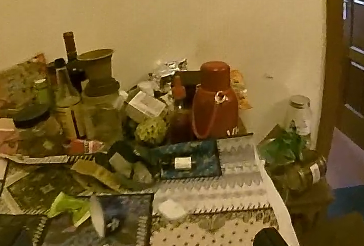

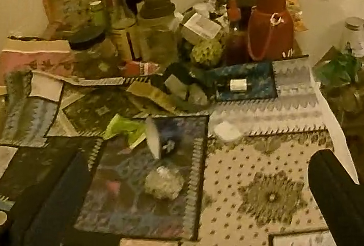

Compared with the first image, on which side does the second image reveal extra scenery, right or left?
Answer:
left
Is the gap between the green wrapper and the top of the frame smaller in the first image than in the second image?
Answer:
no
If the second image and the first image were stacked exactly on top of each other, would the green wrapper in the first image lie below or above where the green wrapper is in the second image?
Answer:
below
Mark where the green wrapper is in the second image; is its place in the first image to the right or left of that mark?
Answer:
left
